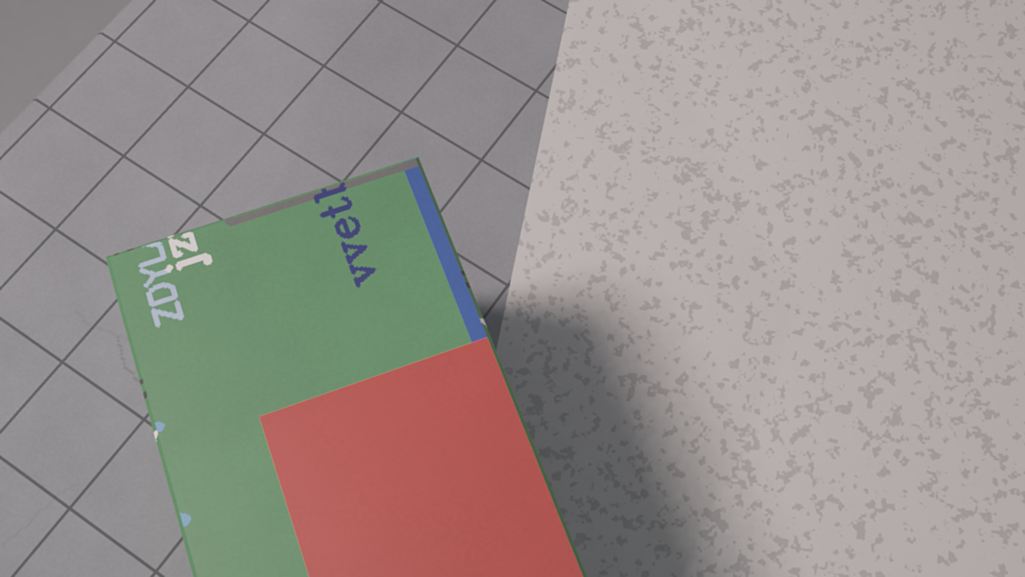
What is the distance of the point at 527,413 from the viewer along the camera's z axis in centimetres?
31.8

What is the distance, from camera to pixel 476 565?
0.226 metres

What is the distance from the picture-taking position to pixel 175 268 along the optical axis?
0.250 m

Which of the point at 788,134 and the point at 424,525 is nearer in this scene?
the point at 424,525

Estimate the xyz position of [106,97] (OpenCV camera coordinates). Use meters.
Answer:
(-0.116, -0.054, 0.356)

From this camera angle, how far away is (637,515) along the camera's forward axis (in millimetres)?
308

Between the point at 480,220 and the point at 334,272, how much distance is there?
96 mm

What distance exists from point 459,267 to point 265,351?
0.042 meters

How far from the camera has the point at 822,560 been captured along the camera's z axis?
0.997 ft

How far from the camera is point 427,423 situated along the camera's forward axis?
23.7 centimetres

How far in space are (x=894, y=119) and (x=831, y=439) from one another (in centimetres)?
9.9

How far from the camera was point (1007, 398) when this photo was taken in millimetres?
321

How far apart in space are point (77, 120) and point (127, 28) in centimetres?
3.3

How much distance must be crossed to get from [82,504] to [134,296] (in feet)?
0.279

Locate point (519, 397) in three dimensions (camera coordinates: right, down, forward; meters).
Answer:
(0.002, 0.028, 0.320)

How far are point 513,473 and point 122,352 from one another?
13.7 cm

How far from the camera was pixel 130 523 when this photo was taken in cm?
30.6

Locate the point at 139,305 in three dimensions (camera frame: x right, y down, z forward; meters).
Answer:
(-0.073, 0.003, 0.246)

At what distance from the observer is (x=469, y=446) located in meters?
0.235

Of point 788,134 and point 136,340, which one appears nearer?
point 136,340
